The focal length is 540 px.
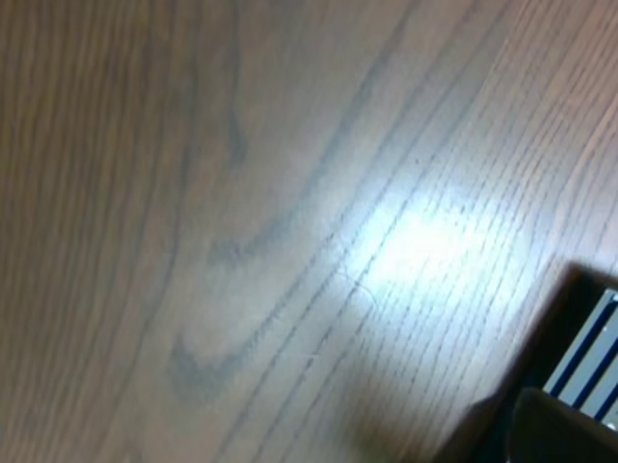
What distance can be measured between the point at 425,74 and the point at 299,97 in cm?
6.2

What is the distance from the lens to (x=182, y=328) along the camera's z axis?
10.98 inches

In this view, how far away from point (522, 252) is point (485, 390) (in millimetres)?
92

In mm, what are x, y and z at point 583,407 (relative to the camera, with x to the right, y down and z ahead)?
(158, 102, 333)

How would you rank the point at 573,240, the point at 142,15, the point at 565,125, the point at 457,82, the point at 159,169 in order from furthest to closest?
the point at 573,240 > the point at 565,125 > the point at 457,82 > the point at 159,169 > the point at 142,15

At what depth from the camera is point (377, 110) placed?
263 mm

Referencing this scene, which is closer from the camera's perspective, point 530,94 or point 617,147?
point 530,94

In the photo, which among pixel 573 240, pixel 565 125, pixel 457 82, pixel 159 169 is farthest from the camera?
pixel 573 240

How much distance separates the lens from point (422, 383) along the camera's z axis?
0.332 m

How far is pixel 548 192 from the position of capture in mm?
304

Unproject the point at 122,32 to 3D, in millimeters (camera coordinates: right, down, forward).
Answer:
(-79, -85, 221)

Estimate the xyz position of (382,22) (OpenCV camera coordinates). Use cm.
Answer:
(3.2, -9.4, 24.8)

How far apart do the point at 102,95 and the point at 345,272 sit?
0.150m

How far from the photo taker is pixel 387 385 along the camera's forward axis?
1.070ft

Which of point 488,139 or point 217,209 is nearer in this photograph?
point 217,209

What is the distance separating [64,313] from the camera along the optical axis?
0.850 ft

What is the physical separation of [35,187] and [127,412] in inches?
5.31

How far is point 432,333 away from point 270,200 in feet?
0.418

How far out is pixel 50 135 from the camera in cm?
22.8

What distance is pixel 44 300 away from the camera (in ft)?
0.834

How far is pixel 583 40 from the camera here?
0.910ft

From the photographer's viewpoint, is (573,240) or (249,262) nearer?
(249,262)

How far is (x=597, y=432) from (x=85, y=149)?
8.59 inches
